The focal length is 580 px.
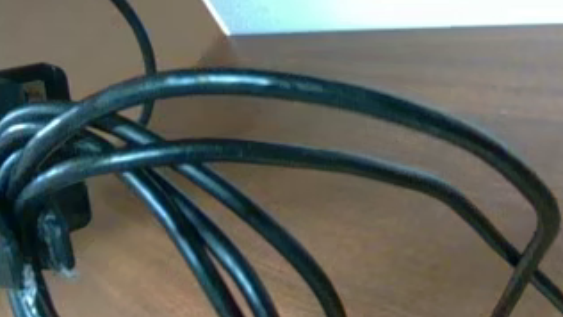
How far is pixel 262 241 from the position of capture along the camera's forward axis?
637 mm

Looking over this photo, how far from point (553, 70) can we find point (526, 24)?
105 mm

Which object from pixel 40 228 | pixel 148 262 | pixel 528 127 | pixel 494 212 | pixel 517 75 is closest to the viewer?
pixel 40 228

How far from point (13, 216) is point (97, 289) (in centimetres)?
61.8

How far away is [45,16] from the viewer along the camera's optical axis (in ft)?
3.077

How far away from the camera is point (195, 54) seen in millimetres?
1130

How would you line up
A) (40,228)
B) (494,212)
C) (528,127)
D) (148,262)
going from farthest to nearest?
(148,262) > (528,127) > (494,212) > (40,228)

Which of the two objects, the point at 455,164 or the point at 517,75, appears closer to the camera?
the point at 455,164

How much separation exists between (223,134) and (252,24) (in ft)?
1.004

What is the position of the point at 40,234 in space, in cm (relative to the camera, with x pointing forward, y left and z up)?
(15.6, 6.8, -2.1)

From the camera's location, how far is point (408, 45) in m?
0.795

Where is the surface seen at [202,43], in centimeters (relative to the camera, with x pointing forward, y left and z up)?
(113.9, 15.7, 22.3)

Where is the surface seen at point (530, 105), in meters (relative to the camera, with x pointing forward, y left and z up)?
(0.598, -0.240, 0.050)

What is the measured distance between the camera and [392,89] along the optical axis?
2.422 ft

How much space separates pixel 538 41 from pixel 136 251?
1.757 ft

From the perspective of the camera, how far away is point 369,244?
22.01 inches

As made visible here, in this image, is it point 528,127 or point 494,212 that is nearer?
point 494,212

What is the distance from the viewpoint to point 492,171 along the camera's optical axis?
555 millimetres

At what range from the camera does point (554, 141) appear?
1.800 feet

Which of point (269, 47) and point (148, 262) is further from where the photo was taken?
point (269, 47)

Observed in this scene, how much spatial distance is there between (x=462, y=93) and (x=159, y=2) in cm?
62.1

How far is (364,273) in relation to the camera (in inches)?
21.07

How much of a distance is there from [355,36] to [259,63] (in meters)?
0.182
